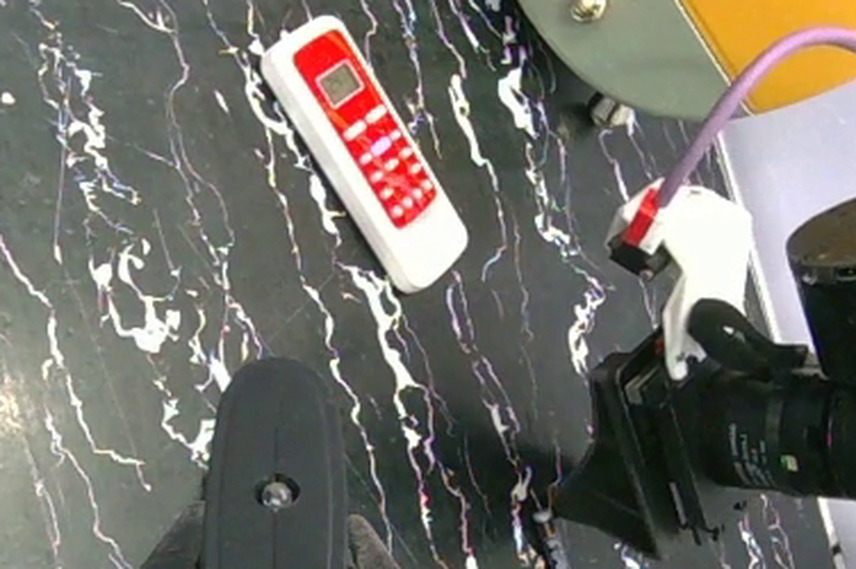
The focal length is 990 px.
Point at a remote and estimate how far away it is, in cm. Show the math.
Location: (328, 92)
Endpoints: (292, 32), (440, 277)
Size in the image = √((440 - 292)² + (277 - 32)²) = 286 px
Physical size ≈ 13.5 cm
Depth = focal length · physical size / size in the image = 990 · 13.5 / 286 = 46.7 cm
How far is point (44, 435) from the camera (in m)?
0.353
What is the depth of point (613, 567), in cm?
55.5
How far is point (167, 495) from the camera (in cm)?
38.1
